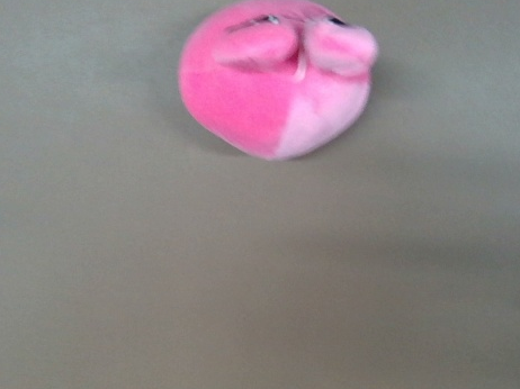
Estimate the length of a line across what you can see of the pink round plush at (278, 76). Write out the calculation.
True size ≈ 17.5 cm
Edge pixels: (193, 34), (358, 116)
Size in the image = √((358 − 193)² + (116 − 34)²) = 184 px
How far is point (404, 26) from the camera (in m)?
0.48
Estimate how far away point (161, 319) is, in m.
0.61
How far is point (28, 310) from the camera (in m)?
0.61
